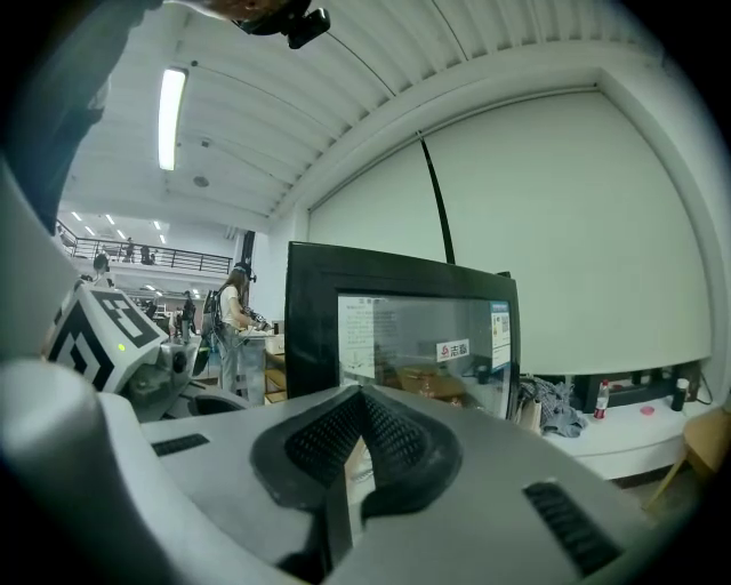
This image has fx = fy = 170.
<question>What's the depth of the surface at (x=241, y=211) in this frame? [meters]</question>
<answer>2.34 m</answer>
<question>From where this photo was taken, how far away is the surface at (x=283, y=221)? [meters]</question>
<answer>2.38 m</answer>
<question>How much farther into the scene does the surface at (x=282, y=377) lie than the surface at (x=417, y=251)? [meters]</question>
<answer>0.31 m</answer>
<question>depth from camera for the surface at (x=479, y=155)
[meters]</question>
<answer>0.90 m</answer>
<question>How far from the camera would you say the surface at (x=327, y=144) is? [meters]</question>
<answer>1.54 m</answer>
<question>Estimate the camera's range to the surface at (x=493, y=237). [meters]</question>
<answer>0.86 m</answer>
